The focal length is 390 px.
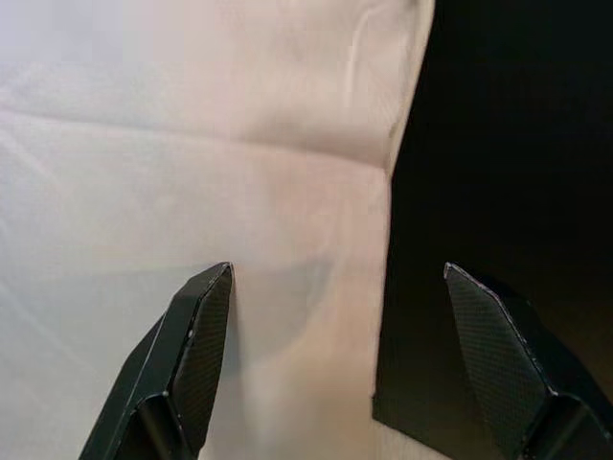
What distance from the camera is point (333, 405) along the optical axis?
0.120 meters

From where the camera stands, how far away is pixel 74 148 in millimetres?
106

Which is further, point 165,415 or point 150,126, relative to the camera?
point 150,126

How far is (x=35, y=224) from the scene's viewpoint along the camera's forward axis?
0.107 metres

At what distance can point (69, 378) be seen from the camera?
0.113 meters

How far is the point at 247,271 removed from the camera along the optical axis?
11.2 centimetres

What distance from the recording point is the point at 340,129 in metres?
0.110

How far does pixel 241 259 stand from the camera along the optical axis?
111 millimetres

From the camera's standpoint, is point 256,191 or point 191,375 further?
point 256,191

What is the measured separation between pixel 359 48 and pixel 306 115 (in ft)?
0.078

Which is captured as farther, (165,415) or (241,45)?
(241,45)

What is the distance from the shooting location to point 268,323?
115mm

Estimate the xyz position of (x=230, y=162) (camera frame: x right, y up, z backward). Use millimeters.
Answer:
(-21, 17, -108)

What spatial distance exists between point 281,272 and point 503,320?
59mm

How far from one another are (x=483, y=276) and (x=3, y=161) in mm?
129

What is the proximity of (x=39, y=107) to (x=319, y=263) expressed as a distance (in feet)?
0.288

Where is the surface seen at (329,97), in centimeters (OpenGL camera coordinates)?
(0.6, 3.5, -10.7)

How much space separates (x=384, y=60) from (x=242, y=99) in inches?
1.65

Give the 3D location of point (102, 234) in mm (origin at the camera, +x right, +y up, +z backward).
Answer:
(-57, -2, -108)

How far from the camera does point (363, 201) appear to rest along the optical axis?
0.390 ft

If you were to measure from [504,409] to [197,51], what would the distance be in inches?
4.39
